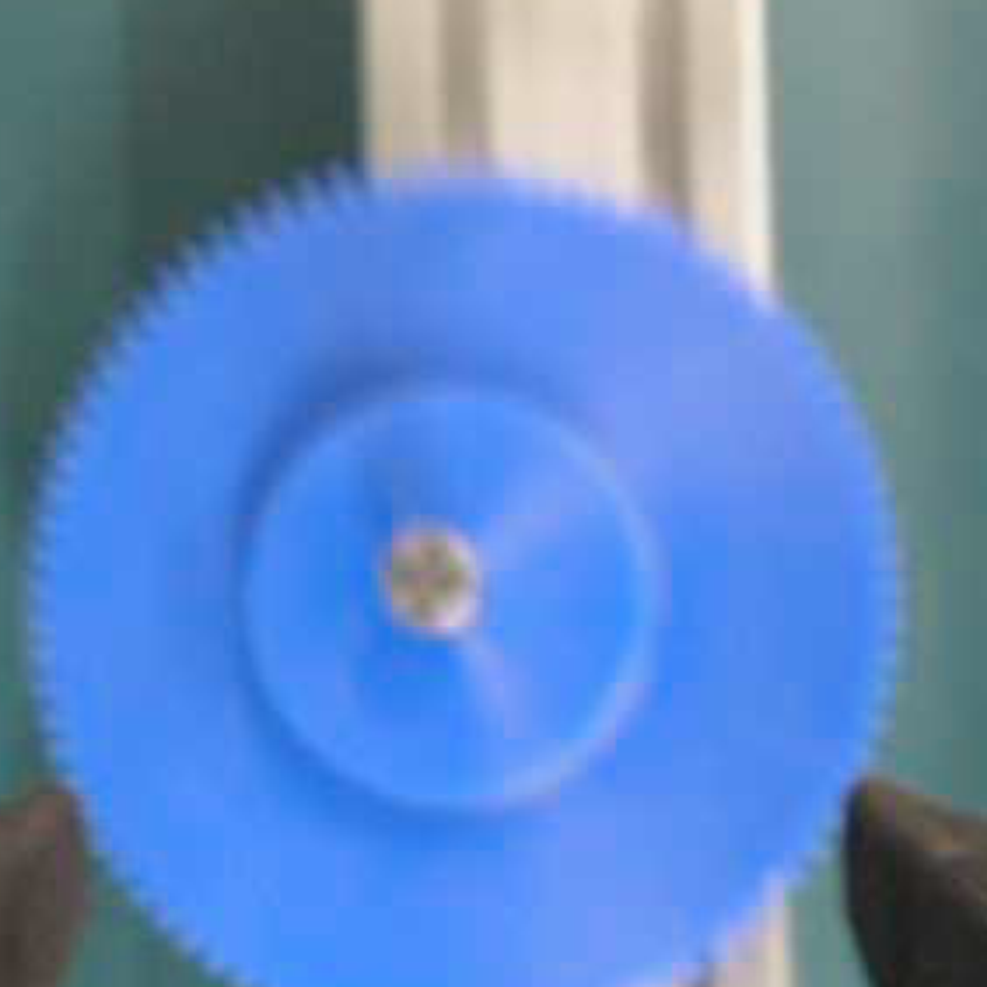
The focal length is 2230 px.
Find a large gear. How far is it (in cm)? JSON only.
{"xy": [470, 589], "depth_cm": 29.1}
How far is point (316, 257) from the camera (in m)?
0.321
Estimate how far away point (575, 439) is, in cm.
31.2
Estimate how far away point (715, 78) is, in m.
0.357
